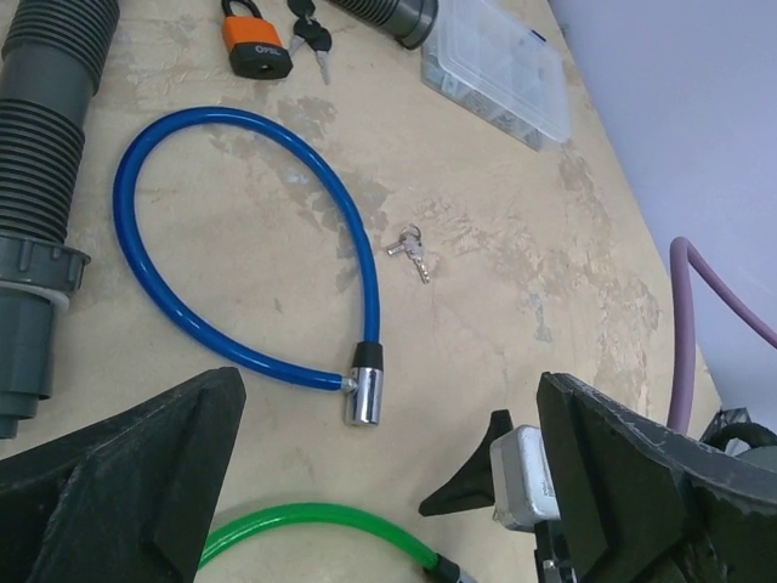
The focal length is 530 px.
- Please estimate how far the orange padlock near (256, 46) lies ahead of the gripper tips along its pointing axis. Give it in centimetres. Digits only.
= 32.3
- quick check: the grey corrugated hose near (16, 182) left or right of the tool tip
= left
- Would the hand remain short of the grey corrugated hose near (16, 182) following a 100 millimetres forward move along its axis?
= Yes.
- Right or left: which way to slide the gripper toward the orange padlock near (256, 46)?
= left
